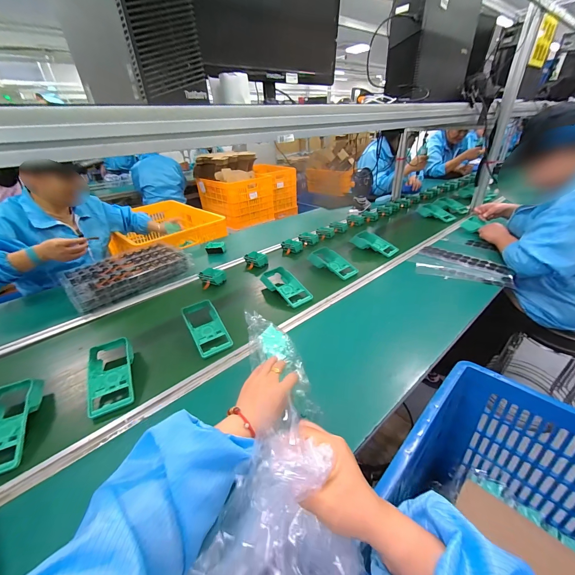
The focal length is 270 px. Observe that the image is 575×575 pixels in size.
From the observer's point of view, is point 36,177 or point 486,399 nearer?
point 486,399

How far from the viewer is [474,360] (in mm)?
1251

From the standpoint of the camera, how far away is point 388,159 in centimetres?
182.9

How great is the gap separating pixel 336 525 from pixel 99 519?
0.687 ft

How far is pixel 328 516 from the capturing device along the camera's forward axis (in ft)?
0.78

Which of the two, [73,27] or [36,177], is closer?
[73,27]

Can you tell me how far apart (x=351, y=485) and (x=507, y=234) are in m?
1.19

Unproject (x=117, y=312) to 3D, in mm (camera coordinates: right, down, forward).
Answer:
(-541, 80, 849)

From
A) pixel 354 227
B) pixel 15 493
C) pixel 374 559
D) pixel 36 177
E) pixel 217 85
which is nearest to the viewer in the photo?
pixel 374 559

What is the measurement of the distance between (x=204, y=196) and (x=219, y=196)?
325 mm

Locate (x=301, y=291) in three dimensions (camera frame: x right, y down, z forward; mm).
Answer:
(43, 11, 839)

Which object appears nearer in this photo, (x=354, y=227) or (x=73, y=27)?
(x=73, y=27)

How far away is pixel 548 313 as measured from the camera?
0.96 metres

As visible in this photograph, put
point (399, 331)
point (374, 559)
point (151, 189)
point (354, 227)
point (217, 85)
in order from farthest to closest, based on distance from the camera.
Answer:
point (151, 189)
point (354, 227)
point (399, 331)
point (217, 85)
point (374, 559)

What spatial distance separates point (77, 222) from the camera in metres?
1.08

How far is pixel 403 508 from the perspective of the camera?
0.966ft

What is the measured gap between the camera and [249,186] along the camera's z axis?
2420mm

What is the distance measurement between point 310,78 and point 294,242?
56.9cm

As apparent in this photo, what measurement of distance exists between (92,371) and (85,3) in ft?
2.55

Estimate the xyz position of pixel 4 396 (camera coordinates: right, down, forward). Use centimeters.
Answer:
(-56.7, 22.0, 53.5)

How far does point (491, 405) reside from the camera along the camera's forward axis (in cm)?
56.5

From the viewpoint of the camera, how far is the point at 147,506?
0.846ft

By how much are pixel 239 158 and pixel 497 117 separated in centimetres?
203.6
